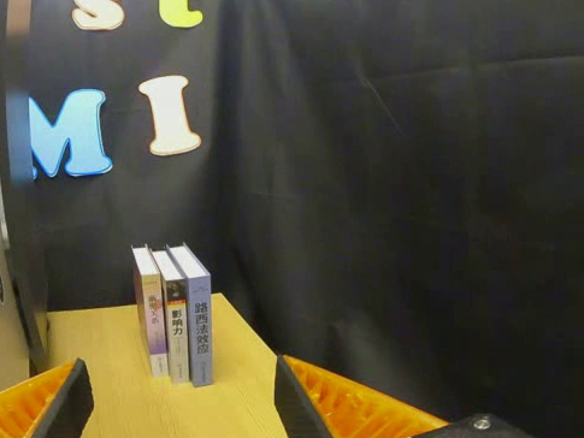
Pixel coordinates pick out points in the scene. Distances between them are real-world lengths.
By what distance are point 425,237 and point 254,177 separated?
0.603 meters

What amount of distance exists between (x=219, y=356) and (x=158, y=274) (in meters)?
0.268

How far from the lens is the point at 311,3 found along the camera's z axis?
98.6cm

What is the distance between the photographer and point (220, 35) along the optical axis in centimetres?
125.0

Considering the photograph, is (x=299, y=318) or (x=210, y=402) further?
(x=299, y=318)

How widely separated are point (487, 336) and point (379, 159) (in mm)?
504

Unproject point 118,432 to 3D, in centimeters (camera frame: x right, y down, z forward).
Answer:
(-24.0, 39.3, 48.0)

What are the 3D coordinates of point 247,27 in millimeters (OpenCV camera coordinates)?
(-119, -770, 1216)

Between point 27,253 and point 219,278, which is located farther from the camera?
point 219,278

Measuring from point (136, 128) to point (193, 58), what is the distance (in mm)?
360

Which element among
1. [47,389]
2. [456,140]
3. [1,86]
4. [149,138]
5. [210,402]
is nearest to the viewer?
[47,389]

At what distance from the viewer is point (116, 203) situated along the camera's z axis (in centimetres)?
107.7

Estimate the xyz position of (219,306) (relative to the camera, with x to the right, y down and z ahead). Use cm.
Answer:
(-16.9, 24.5, 91.7)

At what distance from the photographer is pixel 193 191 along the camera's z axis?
1.199 meters

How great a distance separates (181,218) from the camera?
1181mm

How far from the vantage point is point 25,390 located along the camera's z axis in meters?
0.098

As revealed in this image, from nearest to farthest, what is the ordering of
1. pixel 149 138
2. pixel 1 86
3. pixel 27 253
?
pixel 1 86 < pixel 27 253 < pixel 149 138

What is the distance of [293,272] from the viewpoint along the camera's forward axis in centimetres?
114.6

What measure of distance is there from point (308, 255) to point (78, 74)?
95.6 cm

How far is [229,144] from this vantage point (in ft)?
4.149

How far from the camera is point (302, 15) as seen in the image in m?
1.027

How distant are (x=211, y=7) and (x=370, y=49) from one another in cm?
75.8

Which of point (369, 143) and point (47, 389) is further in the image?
point (369, 143)
